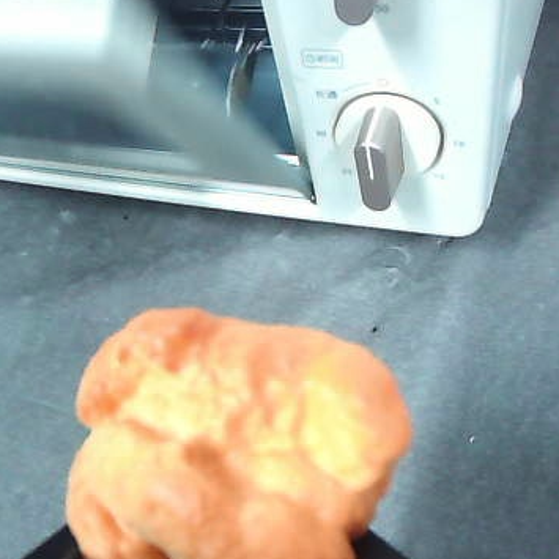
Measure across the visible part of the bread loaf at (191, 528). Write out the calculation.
Actual span ≈ 4.3 cm
Opposite edges: (70, 525), (361, 534)
Span in the image = √((361 - 70)² + (534 - 525)²) = 291 px
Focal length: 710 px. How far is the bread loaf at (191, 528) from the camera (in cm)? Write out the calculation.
Distance from the camera = focal length × actual span / span in the image = 710 × 4.3 / 291 = 10.5 cm
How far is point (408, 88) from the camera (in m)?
0.22
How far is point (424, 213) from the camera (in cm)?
27.1
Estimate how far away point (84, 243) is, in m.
0.36
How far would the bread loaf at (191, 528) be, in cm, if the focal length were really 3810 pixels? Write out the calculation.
Distance from the camera = focal length × actual span / span in the image = 3810 × 4.3 / 291 = 56.3 cm
